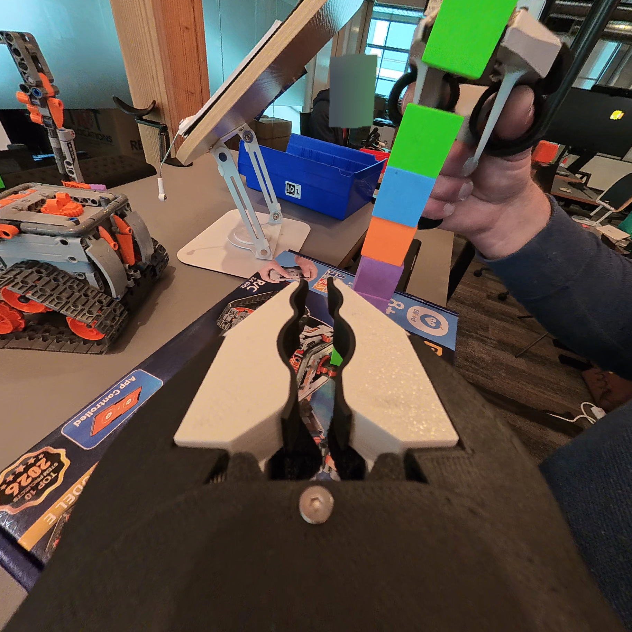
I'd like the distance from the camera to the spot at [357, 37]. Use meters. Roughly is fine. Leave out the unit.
4.7
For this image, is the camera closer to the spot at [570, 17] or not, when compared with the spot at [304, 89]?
No.
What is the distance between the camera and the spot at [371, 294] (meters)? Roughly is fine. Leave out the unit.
0.2
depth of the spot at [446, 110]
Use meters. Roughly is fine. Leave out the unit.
0.2
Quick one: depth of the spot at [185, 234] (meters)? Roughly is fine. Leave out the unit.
0.5
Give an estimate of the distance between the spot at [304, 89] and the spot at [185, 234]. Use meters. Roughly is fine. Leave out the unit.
4.6
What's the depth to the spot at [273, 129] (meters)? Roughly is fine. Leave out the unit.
3.7
